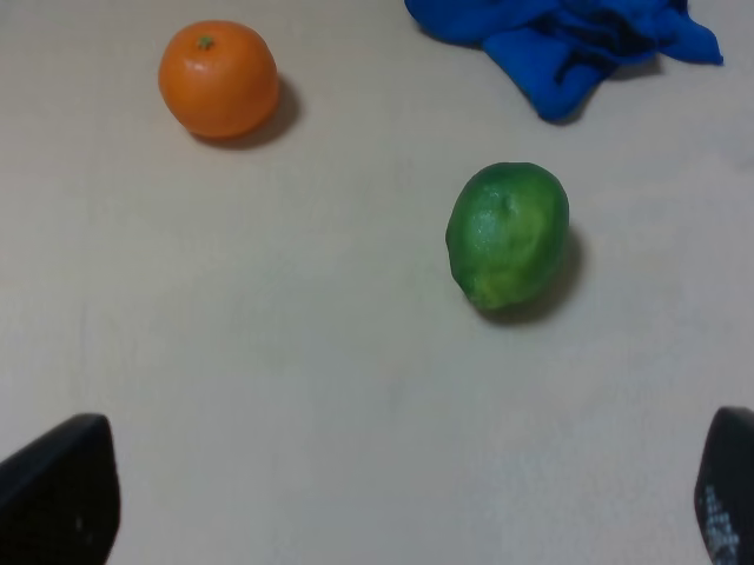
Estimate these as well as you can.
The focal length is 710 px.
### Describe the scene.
A round orange fruit sits at the upper left and a green lime-like fruit sits right of center. A crumpled blue cloth lies at the top edge, and dark gripper fingers show in the two bottom corners.

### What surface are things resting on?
They are on a plain, pale, flat surface.

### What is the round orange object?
An orange or mandarin-like fruit

### Please estimate the fingertips' distance from the green lime-like fruit at pixel (507,234). (Unit: m)
0.251 m

